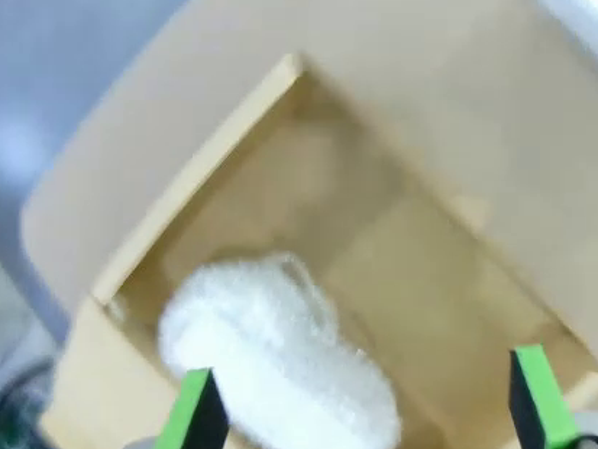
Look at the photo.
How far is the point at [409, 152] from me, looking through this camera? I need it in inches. roughly 10.7 in
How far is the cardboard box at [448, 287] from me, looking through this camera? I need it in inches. roughly 13.2 in
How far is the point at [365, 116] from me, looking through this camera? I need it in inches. roughly 13.1 in
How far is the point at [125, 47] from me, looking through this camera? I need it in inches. roughly 53.3 in
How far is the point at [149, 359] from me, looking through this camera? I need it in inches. roughly 11.7 in
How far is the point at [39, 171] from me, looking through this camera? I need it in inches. roughly 57.5 in
